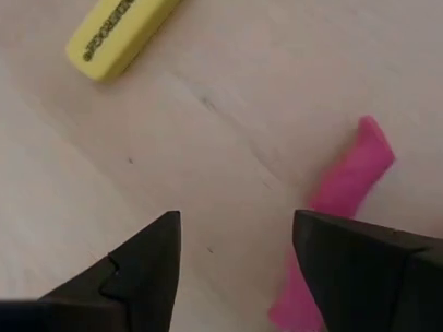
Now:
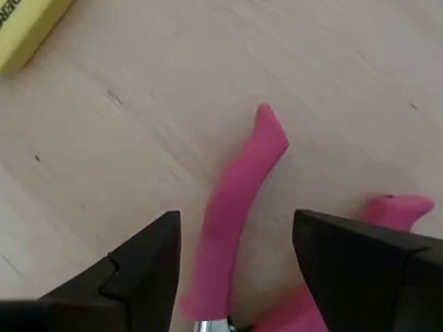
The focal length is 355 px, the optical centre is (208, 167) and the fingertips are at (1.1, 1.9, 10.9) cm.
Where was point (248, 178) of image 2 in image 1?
[347, 190]
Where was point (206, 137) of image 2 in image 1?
[302, 148]
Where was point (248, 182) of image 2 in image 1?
[347, 195]
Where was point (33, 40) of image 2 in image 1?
[134, 49]
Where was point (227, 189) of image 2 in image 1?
[322, 200]
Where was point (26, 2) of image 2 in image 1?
[131, 13]
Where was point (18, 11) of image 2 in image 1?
[122, 21]
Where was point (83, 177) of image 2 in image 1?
[173, 180]
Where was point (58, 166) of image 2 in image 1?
[149, 168]
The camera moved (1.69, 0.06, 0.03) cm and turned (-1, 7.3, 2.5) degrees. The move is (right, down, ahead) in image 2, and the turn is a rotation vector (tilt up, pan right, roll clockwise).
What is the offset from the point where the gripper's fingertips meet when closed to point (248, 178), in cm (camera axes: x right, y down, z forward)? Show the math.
Same point in image 1: (347, 190)
Lens distortion: small
Without the rotation = (347, 190) rotated by (1, -7.3, -2.5) degrees = (298, 178)
Shift in x = 298 - 248 = 50 px
Pixels from centre = 298 - 208 = 90 px
Depth = (focal length * move right - pixels from centre * move ahead) / shift = (355 * 1.69 - 90 * 0.03) / 50 = (599.95 - 2.7) / 50 = 597.25 / 50 = 11.9 cm
Right of the camera = (x - centre x) * depth / focal length = (248 - 208) * 11.9 / 355 = 1.3 cm
Down from the camera = (y - centre y) * depth / focal length = (178 - 167) * 11.9 / 355 = 0.4 cm
From the fingertips = (right, down, depth) - fingertips = (1.3, 0.4, 11.9) - (1.1, 1.9, 10.9) = (0.2, -1.5, 1.0) cm
Between the fingers? maybe
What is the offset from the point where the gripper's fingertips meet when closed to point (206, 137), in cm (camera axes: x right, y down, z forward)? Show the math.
Same point in image 1: (302, 148)
Lens distortion: small
Without the rotation = (302, 148) rotated by (1, -7.3, -2.5) degrees = (254, 139)
Shift in x = 254 - 206 = 48 px
Pixels from centre = 254 - 208 = 46 px
Depth = (focal length * move right - pixels from centre * move ahead) / shift = (355 * 1.69 - 46 * 0.03) / 48 = (599.95 - 1.38) / 48 = 598.57 / 48 = 12.5 cm
Right of the camera = (x - centre x) * depth / focal length = (206 - 208) * 12.5 / 355 = -0.1 cm
Down from the camera = (y - centre y) * depth / focal length = (137 - 167) * 12.5 / 355 = -1.1 cm
From the fingertips = (right, down, depth) - fingertips = (-0.1, -1.1, 12.5) - (1.1, 1.9, 10.9) = (-1.2, -3.0, 1.6) cm
Between the fingers? no
